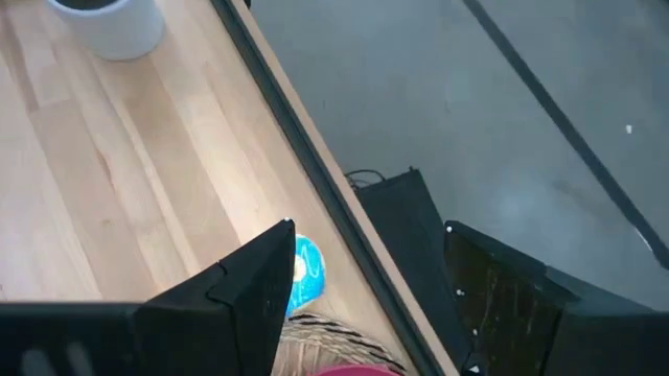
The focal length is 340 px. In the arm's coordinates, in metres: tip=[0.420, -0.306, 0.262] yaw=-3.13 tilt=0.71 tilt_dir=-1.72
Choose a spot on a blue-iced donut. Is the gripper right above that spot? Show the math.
Blue-iced donut: pixel (304, 274)
Where the gripper would land: (313, 285)
Offset right in the picture ≈ -0.010 m
Offset up in the picture ≈ 0.010 m
Picture right, in the arm's axes = (cos(yaw), sin(yaw)) = (cos(-3.13), sin(-3.13)) = (-1.000, -0.012)
Picture up, in the arm's axes = (-sin(yaw), cos(yaw)) = (0.012, -1.000)
Move = offset right × picture right + offset up × picture up = -0.010 × (-1.000, -0.012) + 0.010 × (0.012, -1.000) = (0.010, -0.010) m
Target = tip + move = (0.420, -0.306) + (0.010, -0.010) = (0.430, -0.316) m
Distance to move = √(0.010² + (-0.010)²) = 0.014 m
Lined up (within 0.02 m)? 0.014 < 0.02, so yes
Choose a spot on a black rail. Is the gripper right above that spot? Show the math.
Black rail: pixel (313, 157)
Where the gripper would land: (313, 285)
Offset right in the picture ≈ -0.003 m
Offset up in the picture ≈ 0.145 m
Picture right, in the arm's axes = (cos(yaw), sin(yaw)) = (cos(-3.13), sin(-3.13)) = (-1.000, -0.012)
Picture up, in the arm's axes = (-sin(yaw), cos(yaw)) = (0.012, -1.000)
Move = offset right × picture right + offset up × picture up = -0.003 × (-1.000, -0.012) + 0.145 × (0.012, -1.000) = (0.005, -0.145) m
Target = tip + move = (0.420, -0.306) + (0.005, -0.145) = (0.425, -0.451) m
Distance to move = √(0.005² + (-0.145)²) = 0.145 m
Lined up (within 0.02 m)? 0.145 ≥ 0.02, so no
